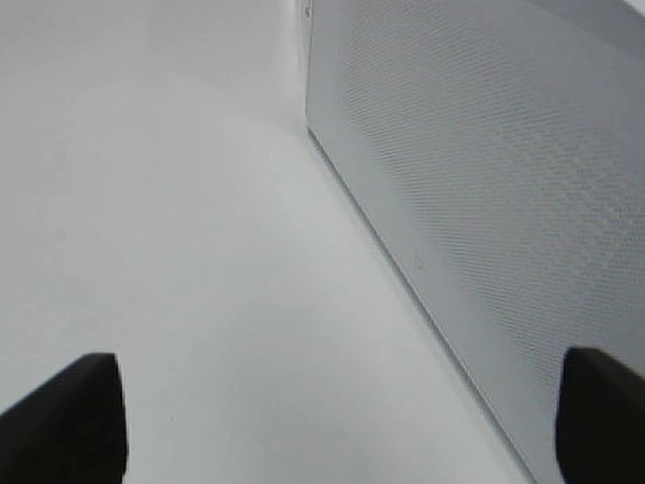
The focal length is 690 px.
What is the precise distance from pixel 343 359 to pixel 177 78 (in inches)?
11.35

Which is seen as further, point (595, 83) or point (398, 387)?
point (398, 387)

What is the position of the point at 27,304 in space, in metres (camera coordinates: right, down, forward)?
(-0.174, 0.037, 0.421)

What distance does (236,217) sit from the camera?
1.541ft

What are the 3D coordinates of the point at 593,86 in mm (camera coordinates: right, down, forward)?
(95, -55, 241)

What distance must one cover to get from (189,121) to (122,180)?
0.245 feet

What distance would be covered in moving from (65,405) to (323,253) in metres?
0.35

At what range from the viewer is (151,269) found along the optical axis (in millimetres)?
440

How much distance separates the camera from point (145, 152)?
507 millimetres

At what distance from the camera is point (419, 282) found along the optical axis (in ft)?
1.39

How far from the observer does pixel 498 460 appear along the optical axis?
36.6cm

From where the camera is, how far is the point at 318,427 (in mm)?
376

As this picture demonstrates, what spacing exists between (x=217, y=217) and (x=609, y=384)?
38.6 centimetres

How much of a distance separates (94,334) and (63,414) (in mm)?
327

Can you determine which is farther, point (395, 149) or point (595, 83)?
point (395, 149)

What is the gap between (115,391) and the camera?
11.8cm

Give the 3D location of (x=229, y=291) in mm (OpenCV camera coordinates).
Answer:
(-57, 31, 430)

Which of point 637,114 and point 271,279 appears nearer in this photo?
point 637,114

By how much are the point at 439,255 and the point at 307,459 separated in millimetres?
129

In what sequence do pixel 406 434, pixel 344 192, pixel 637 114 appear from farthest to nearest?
pixel 344 192 → pixel 406 434 → pixel 637 114

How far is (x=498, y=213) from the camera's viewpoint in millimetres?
318

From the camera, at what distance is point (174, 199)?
478mm

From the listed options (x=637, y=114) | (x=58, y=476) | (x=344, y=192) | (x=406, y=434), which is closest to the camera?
(x=58, y=476)
